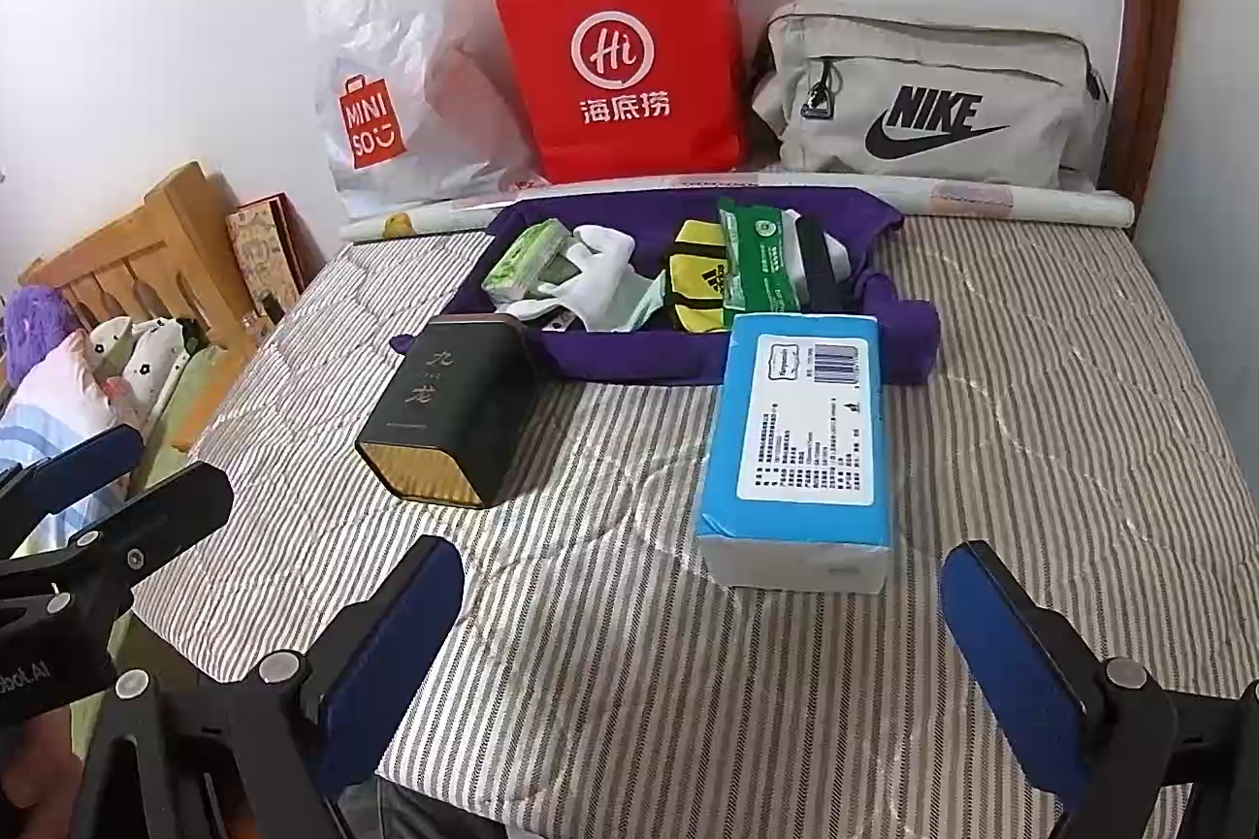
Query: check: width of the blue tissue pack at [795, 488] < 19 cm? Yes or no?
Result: Yes
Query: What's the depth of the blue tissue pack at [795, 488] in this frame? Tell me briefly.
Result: The camera sees the blue tissue pack at [795, 488] at a depth of 27.3 cm.
